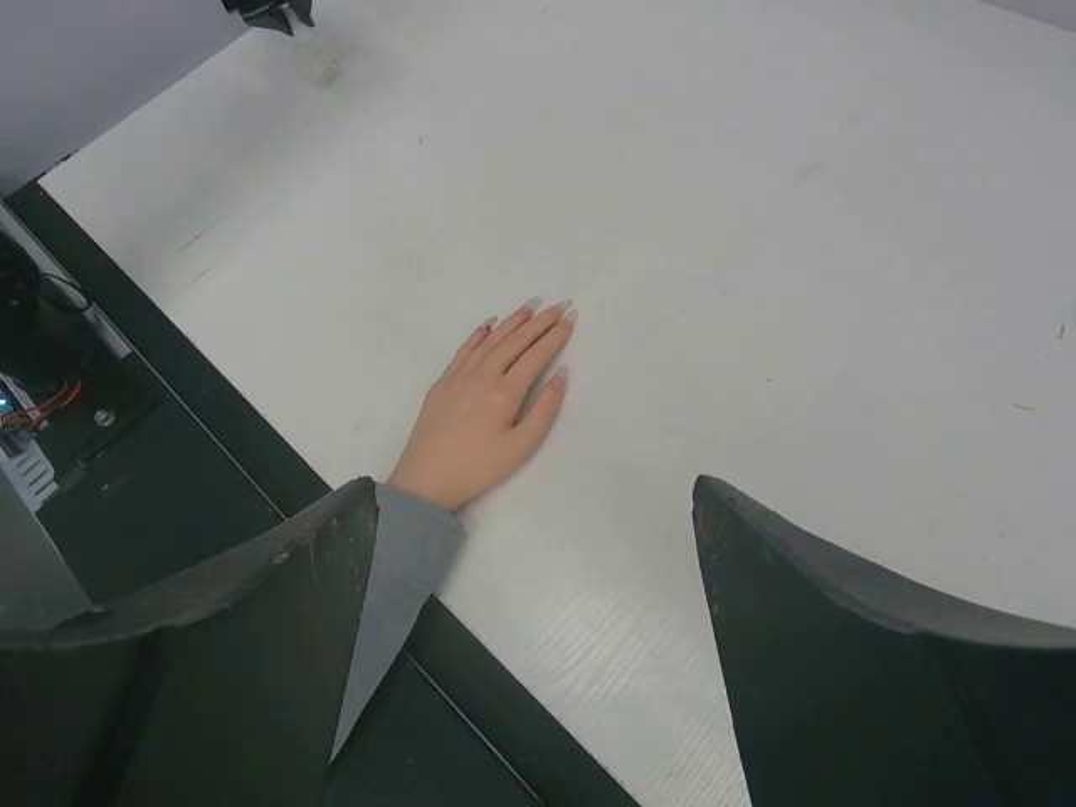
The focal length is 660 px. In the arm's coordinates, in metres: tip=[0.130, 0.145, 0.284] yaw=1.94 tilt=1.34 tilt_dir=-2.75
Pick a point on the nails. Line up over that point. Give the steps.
Nails: at (562, 306)
Where the gripper would land: (594, 640)
Gap right in the image ≈ -0.015 m
Gap up in the image ≈ 0.243 m
Image right, in the arm's axes = (cos(yaw), sin(yaw)) = (cos(1.94), sin(1.94)) = (-0.361, 0.933)
Image up, in the arm's axes = (-sin(yaw), cos(yaw)) = (-0.933, -0.361)
Move = gap right × image right + gap up × image up = -0.015 × (-0.361, 0.933) + 0.243 × (-0.933, -0.361) = (-0.221, -0.102) m
Goal = tip + move = (0.130, 0.145) + (-0.221, -0.102) = (-0.091, 0.043) m
Length of the move = √((-0.221)² + (-0.102)²) = 0.243 m
Lined up before moving (within 0.02 m)? 0.243 ≥ 0.02, so no
